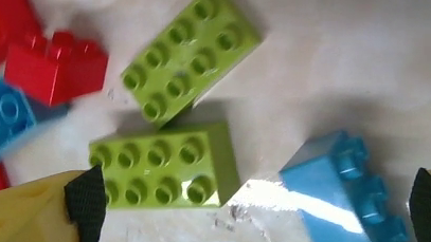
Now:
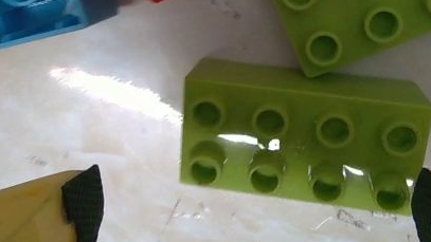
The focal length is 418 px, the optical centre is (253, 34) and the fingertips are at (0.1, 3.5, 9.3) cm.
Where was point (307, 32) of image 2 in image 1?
[142, 103]
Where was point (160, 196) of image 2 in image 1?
[117, 228]
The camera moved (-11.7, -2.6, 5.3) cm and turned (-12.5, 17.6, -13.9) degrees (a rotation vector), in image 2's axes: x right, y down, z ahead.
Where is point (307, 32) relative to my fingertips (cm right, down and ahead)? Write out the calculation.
Match in image 1: (142, 103)
Lens distortion: small
Without the rotation = (142, 103) rotated by (12.5, -17.6, 13.9) degrees = (-15, -35)
Disparity in x = -15 − 307 = -322 px
Pixels from centre = -15 − 253 = -268 px
Depth = (focal length × move right − pixels from centre × move ahead) / disparity = (418 × (-11.7) − (-268) × 5.3) / (-322) = (-4890.6 − (-1420.4)) / (-322) = -3470.2 / (-322) = 10.8 cm
Right of the camera = (x − centre x) × depth / focal length = (307 − 253) × 10.8 / 418 = 1.4 cm
Down from the camera = (y − centre y) × depth / focal length = (32 − 34) × 10.8 / 418 = -0.1 cm
From the fingertips = (right, down, depth) − fingertips = (1.4, -0.1, 10.8) − (0.1, 3.5, 9.3) = (1.3, -3.6, 1.5) cm
Would closing now pinch that exact spot? no
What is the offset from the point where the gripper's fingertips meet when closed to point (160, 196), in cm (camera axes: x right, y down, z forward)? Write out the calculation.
Match in image 1: (117, 228)
Lens distortion: small
Without the rotation = (117, 228) rotated by (12.5, -17.6, 13.9) degrees = (-68, 92)
Disparity in x = -68 − 160 = -228 px
Pixels from centre = -68 − 253 = -321 px
Depth = (focal length × move right − pixels from centre × move ahead) / disparity = (418 × (-11.7) − (-321) × 5.3) / (-228) = (-4890.6 − (-1701.3)) / (-228) = -3189.3 / (-228) = 14.0 cm
Right of the camera = (x − centre x) × depth / focal length = (160 − 253) × 14.0 / 418 = -3.1 cm
Down from the camera = (y − centre y) × depth / focal length = (196 − 34) × 14.0 / 418 = 5.4 cm
From the fingertips = (right, down, depth) − fingertips = (-3.1, 5.4, 14.0) − (0.1, 3.5, 9.3) = (-3.2, 1.9, 4.7) cm
Would closing now pinch that exact spot? no
